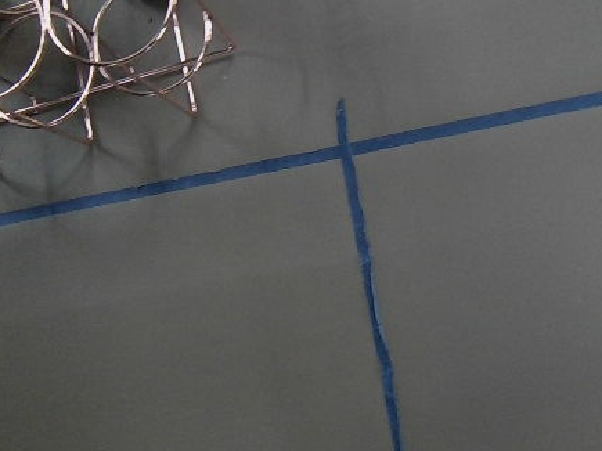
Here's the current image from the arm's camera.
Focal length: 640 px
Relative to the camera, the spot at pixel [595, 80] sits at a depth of 17 in.
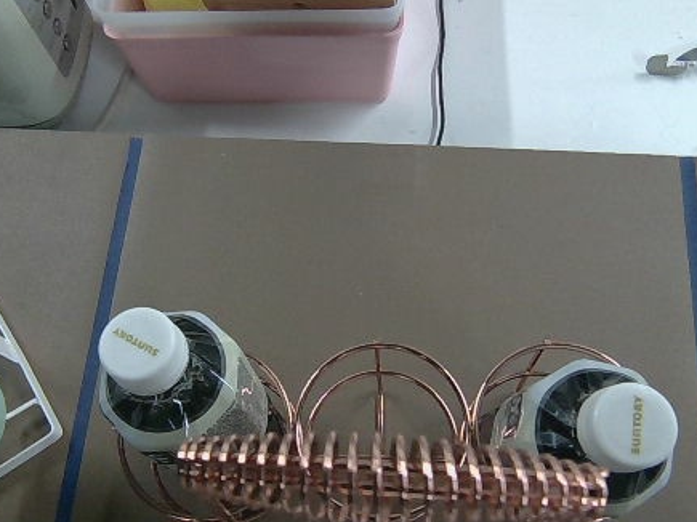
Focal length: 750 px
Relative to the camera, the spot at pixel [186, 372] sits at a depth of 11 in.
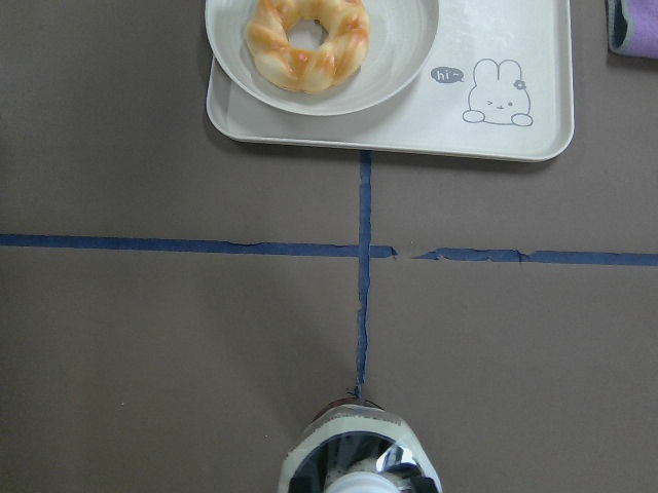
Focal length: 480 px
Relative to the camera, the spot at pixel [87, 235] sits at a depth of 15 in.
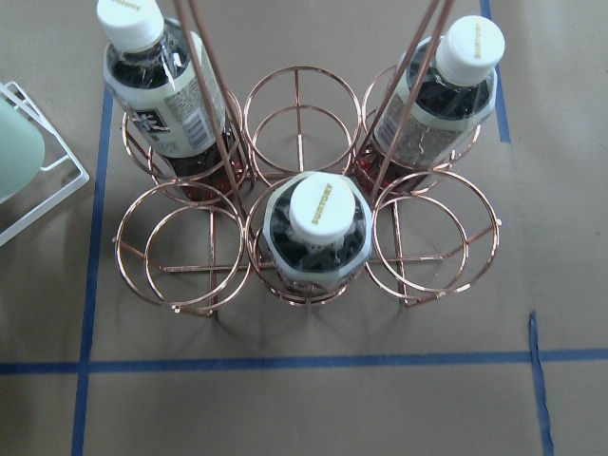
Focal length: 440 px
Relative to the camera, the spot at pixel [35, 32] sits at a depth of 18 in.
